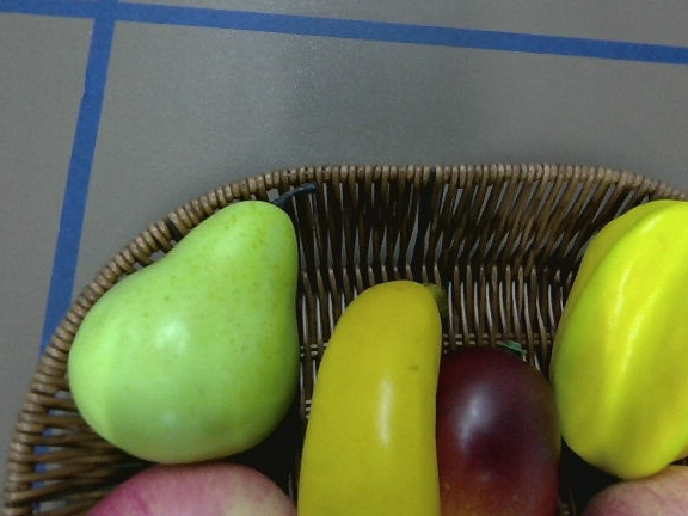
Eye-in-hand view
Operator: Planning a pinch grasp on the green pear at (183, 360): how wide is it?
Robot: A gripper closing on the green pear at (183, 360) needs an opening of about 6.9 centimeters.
